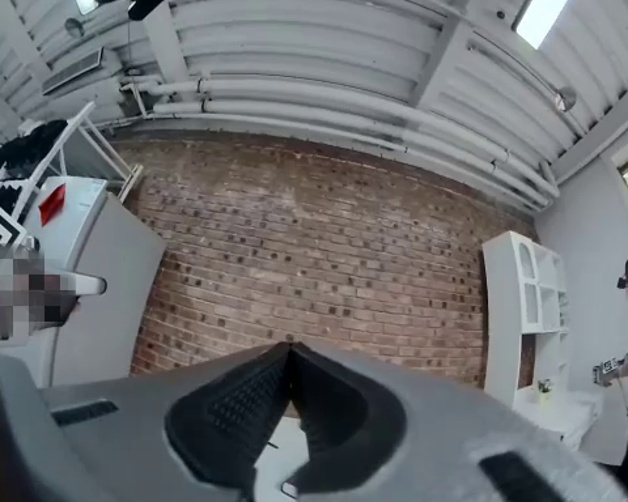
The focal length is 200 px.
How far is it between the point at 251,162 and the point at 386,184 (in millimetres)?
983

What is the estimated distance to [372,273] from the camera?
1.130 metres

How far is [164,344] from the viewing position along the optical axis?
2.680 ft

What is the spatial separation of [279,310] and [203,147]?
1335 millimetres

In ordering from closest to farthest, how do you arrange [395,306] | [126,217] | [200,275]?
[126,217] → [200,275] → [395,306]

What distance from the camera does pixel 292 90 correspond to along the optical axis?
1.023 m

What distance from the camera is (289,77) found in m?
1.211

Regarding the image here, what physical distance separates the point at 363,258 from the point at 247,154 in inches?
42.30

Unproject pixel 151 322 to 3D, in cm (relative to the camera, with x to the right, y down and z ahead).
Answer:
(-88.0, 40.3, 83.7)

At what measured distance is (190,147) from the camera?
125.6 centimetres

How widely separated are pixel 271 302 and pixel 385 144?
4.356 ft

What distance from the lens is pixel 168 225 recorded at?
103.2 cm

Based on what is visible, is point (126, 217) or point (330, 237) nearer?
point (126, 217)

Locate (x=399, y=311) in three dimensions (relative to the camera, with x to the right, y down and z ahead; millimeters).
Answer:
(494, 347, 1080)

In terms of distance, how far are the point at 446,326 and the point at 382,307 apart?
1.542ft

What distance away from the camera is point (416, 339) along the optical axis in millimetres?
1041

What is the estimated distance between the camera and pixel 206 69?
988mm

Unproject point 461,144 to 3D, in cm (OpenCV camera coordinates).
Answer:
(125.2, -87.0, 134.8)

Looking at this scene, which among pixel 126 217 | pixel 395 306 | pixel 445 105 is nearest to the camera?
pixel 126 217

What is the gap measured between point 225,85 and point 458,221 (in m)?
1.934

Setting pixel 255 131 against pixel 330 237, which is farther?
pixel 255 131

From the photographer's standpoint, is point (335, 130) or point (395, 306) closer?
point (395, 306)

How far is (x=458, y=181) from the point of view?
154.7 centimetres
